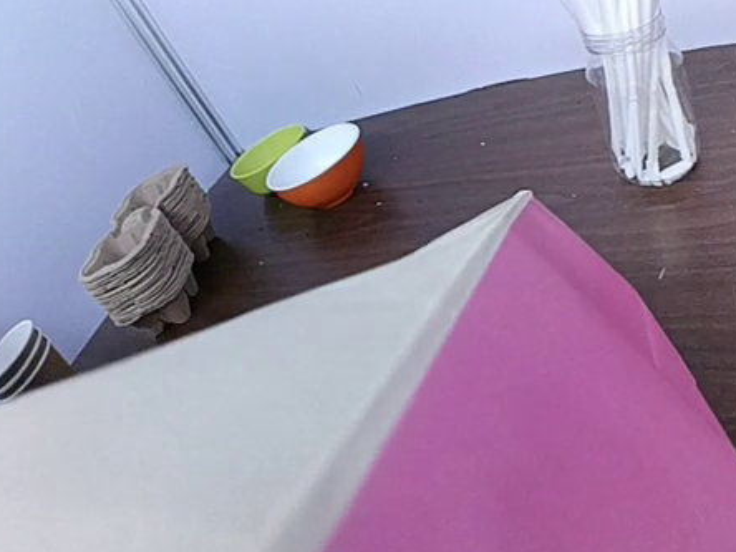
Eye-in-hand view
**Across, is the orange bowl bigger than 20cm?
[A] No
[B] Yes**
[A]

**What's the range from the camera to the orange bowl?
[A] 88cm
[B] 23cm
[C] 56cm
[D] 36cm**
[C]

